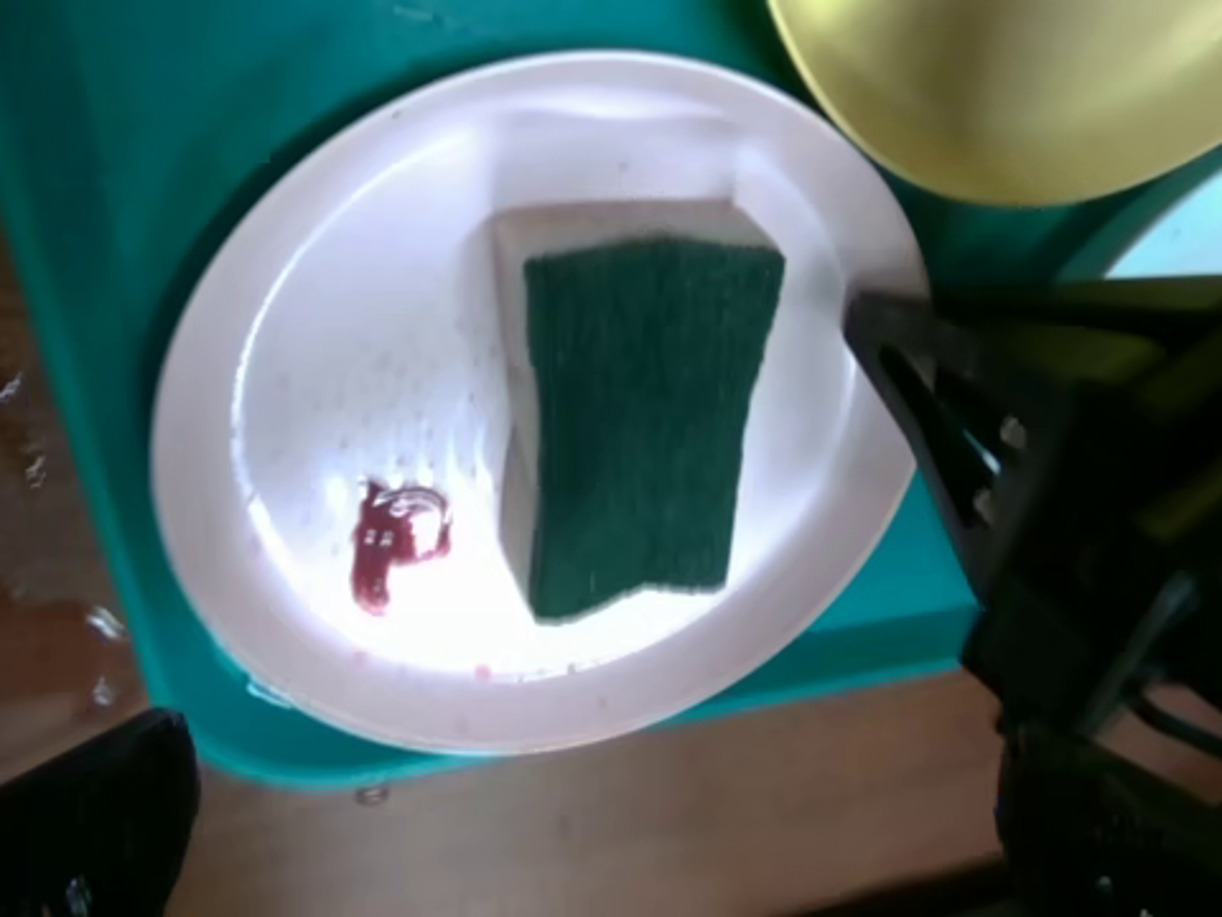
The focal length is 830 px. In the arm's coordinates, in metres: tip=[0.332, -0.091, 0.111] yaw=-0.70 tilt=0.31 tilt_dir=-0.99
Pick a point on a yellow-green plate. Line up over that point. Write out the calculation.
Yellow-green plate: at (1029, 103)
Going straight down, the gripper lands at: (448, 352)
Offset right in the image ≈ 0.145 m
Offset up in the image ≈ 0.049 m
Image right, in the arm's axes = (cos(yaw), sin(yaw)) = (cos(-0.70), sin(-0.70)) = (0.765, -0.644)
Image up, in the arm's axes = (-sin(yaw), cos(yaw)) = (0.644, 0.765)
Move = offset right × image right + offset up × image up = 0.145 × (0.765, -0.644) + 0.049 × (0.644, 0.765) = (0.142, -0.056) m
Target = tip + move = (0.332, -0.091) + (0.142, -0.056) = (0.474, -0.147) m
Distance to move = √(0.142² + (-0.056)²) = 0.153 m
Already lined up (within 0.02 m)? 0.153 ≥ 0.02, so no
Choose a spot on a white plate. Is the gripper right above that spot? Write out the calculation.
White plate: at (332, 380)
Going straight down, the gripper lands at: (448, 352)
Offset right in the image ≈ -0.027 m
Offset up in the image ≈ -0.004 m
Image right, in the arm's axes = (cos(yaw), sin(yaw)) = (cos(-0.70), sin(-0.70)) = (0.765, -0.644)
Image up, in the arm's axes = (-sin(yaw), cos(yaw)) = (0.644, 0.765)
Move = offset right × image right + offset up × image up = -0.027 × (0.765, -0.644) + (-0.004) × (0.644, 0.765) = (-0.023, 0.014) m
Target = tip + move = (0.332, -0.091) + (-0.023, 0.014) = (0.309, -0.077) m
Distance to move = √((-0.023)² + 0.014²) = 0.027 m
Lined up (within 0.02 m)? 0.027 ≥ 0.02, so no
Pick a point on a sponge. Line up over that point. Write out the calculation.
Sponge: at (655, 304)
Going straight down, the gripper lands at: (448, 352)
Offset right in the image ≈ 0.039 m
Offset up in the image ≈ 0.019 m
Image right, in the arm's axes = (cos(yaw), sin(yaw)) = (cos(-0.70), sin(-0.70)) = (0.765, -0.644)
Image up, in the arm's axes = (-sin(yaw), cos(yaw)) = (0.644, 0.765)
Move = offset right × image right + offset up × image up = 0.039 × (0.765, -0.644) + 0.019 × (0.644, 0.765) = (0.042, -0.011) m
Target = tip + move = (0.332, -0.091) + (0.042, -0.011) = (0.374, -0.102) m
Distance to move = √(0.042² + (-0.011)²) = 0.043 m
Already lined up (within 0.02 m)? 0.043 ≥ 0.02, so no
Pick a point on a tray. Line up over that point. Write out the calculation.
Tray: at (151, 103)
Going straight down, the gripper lands at: (448, 352)
Offset right in the image ≈ -0.050 m
Offset up in the image ≈ 0.056 m
Image right, in the arm's axes = (cos(yaw), sin(yaw)) = (cos(-0.70), sin(-0.70)) = (0.765, -0.644)
Image up, in the arm's axes = (-sin(yaw), cos(yaw)) = (0.644, 0.765)
Move = offset right × image right + offset up × image up = -0.050 × (0.765, -0.644) + 0.056 × (0.644, 0.765) = (-0.002, 0.075) m
Target = tip + move = (0.332, -0.091) + (-0.002, 0.075) = (0.330, -0.016) m
Distance to move = √((-0.002)² + 0.075²) = 0.075 m
Already lined up (within 0.02 m)? 0.075 ≥ 0.02, so no
